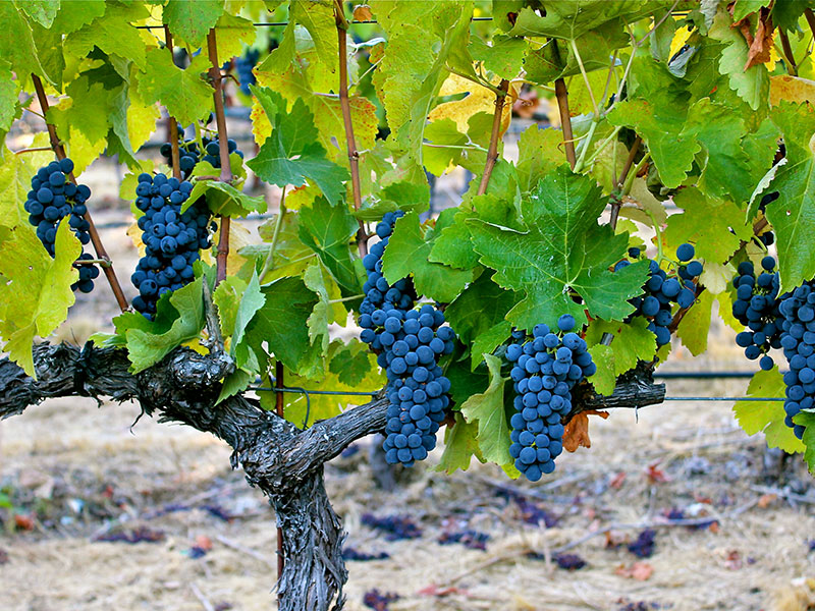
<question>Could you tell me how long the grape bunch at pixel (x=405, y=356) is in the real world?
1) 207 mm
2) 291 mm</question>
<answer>1)</answer>
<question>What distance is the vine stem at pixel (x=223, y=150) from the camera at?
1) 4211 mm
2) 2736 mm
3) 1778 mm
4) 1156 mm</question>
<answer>4)</answer>
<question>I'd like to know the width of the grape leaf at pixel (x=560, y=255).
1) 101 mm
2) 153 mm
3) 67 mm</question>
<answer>2)</answer>
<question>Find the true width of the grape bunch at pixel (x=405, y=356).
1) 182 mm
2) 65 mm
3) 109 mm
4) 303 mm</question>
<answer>2)</answer>
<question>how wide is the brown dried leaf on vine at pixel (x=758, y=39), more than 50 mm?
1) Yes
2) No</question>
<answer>2)</answer>
